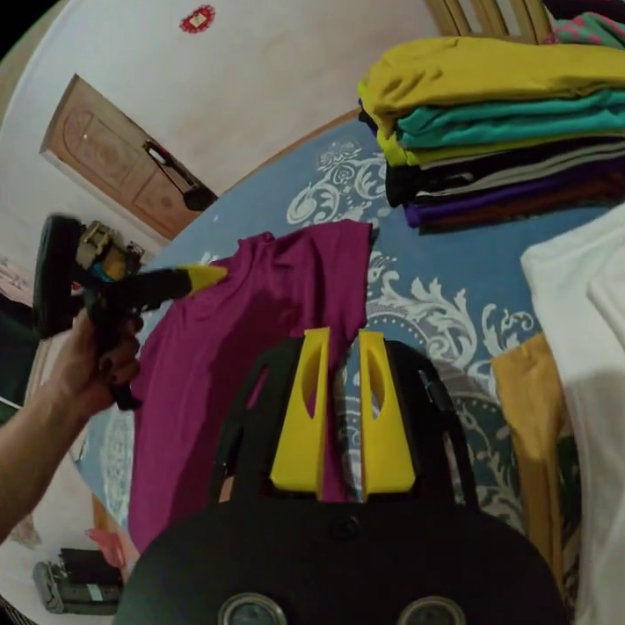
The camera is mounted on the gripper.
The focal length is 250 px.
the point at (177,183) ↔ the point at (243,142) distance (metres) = 1.112
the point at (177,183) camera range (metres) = 3.014
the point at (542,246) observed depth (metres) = 0.176
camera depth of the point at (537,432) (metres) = 0.148
